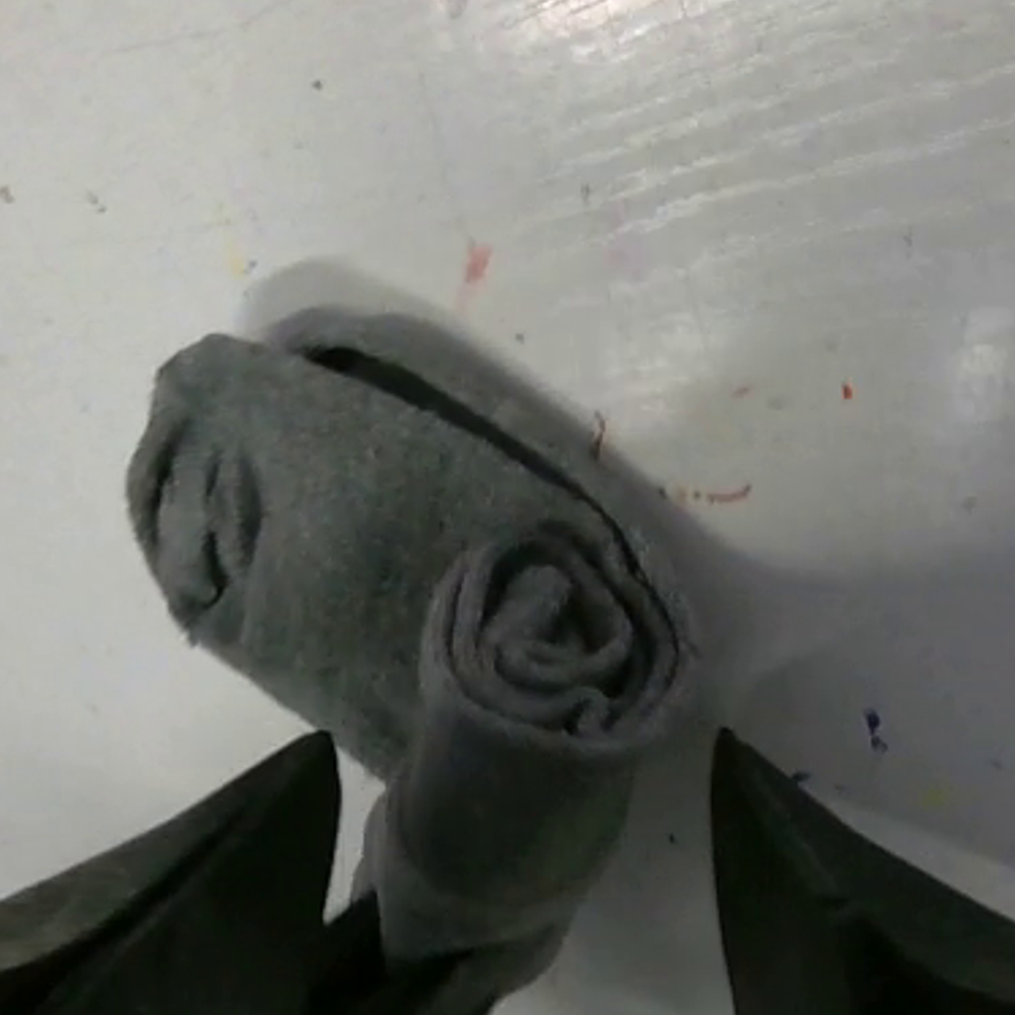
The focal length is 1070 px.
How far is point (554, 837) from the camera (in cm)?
14.2
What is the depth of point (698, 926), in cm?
18.3
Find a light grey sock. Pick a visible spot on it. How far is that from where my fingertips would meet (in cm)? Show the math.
Where the fingertips would meet: pixel (520, 764), depth: about 14.9 cm
Light grey sock: pixel (378, 522), depth: about 14.6 cm
Ahead = object depth - fingertip depth = 14.6 - 14.9 = -0.3 cm
Right of the fingertips: about -1.9 cm
Down from the fingertips: about -3.3 cm
Straight-line distance = sqrt(ahead^2 + right^2 + down^2) = sqrt((-0.3)^2 + (-1.9)^2 + (-3.3)^2) = 3.8 cm
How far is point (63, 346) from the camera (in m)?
0.201
